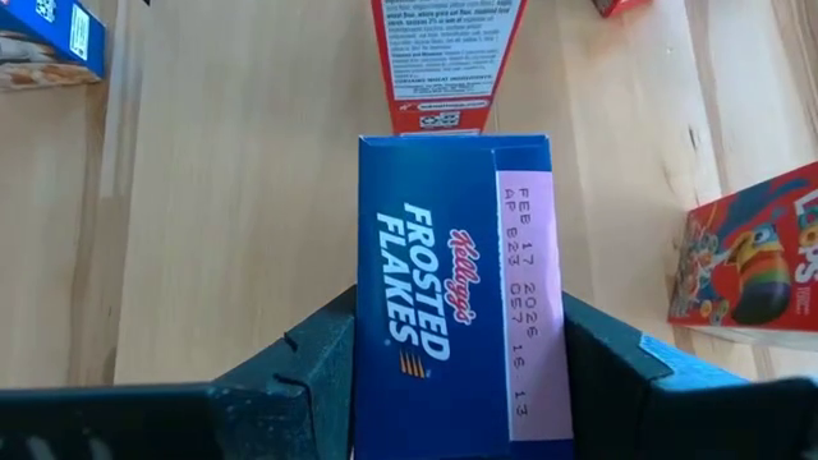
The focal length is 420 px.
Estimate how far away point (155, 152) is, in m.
0.22
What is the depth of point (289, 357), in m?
0.07
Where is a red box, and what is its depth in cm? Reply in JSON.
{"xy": [445, 58], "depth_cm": 13.6}
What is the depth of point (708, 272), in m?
0.22
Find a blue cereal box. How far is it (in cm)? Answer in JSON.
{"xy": [455, 294], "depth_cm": 8.3}
